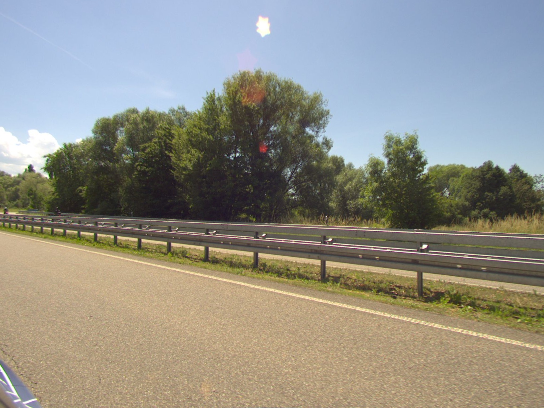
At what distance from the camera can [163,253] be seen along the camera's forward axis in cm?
1135

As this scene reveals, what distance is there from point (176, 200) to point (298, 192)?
1531 centimetres

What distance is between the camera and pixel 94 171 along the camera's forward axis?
49.7m

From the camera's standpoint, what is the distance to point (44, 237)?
18291mm

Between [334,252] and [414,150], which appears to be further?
[414,150]

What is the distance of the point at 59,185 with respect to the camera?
214 feet

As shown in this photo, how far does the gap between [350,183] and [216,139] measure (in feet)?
112

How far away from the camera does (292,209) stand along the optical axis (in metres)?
42.9

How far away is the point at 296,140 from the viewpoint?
39.1 metres

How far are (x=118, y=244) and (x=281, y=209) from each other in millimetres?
24900

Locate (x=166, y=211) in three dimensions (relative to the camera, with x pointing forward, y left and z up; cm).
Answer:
(4242, 1325, -91)

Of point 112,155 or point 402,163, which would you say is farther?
point 112,155

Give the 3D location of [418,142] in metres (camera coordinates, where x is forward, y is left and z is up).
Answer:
(20.38, -8.82, 3.61)

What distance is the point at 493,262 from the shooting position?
4.86m

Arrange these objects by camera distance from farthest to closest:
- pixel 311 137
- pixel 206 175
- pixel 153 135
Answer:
pixel 153 135, pixel 311 137, pixel 206 175

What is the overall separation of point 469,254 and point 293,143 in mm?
33748

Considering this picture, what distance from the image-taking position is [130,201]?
46013 mm

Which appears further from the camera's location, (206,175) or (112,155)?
(112,155)

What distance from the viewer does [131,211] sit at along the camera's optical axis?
48.8 metres

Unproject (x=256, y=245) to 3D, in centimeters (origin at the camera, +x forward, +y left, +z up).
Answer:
(811, 36, -97)

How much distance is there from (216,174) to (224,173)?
37.9 inches

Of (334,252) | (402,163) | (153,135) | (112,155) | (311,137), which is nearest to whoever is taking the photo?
(334,252)

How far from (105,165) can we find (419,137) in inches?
1699
